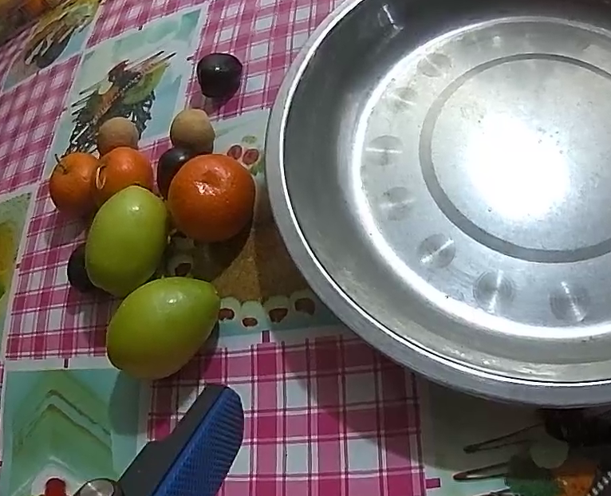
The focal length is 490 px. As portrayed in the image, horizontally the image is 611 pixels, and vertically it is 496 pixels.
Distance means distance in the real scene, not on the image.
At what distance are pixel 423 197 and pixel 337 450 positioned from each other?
4.34 inches

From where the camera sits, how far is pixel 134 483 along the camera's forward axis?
3.08 inches

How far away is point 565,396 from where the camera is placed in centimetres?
12.5

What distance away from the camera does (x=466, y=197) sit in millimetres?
198

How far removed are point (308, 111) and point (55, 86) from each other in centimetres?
27.0

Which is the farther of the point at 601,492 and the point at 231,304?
the point at 231,304

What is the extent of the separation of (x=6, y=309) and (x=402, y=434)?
0.848ft

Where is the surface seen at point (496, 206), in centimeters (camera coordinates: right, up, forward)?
(7.9, 1.8, 19.1)

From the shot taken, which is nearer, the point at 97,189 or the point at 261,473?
the point at 261,473

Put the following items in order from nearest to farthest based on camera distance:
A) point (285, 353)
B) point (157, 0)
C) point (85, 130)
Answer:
point (285, 353) < point (85, 130) < point (157, 0)

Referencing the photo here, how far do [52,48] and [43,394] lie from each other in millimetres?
316

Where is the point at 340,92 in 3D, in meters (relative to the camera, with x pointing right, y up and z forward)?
(0.014, 0.074, 0.226)

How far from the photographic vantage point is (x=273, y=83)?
26.4cm

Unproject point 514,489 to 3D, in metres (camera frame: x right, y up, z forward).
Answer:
(0.066, -0.082, 0.139)

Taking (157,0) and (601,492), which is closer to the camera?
(601,492)

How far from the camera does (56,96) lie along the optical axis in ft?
1.15

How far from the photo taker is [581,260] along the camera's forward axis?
0.556 ft

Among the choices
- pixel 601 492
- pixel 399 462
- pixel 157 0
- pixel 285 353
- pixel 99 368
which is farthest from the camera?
pixel 157 0

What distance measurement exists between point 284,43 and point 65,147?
171 millimetres

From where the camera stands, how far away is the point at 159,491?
0.251 feet

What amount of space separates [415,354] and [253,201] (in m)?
0.11

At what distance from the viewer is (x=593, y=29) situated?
20.8 cm

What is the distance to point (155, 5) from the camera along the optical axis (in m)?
0.35
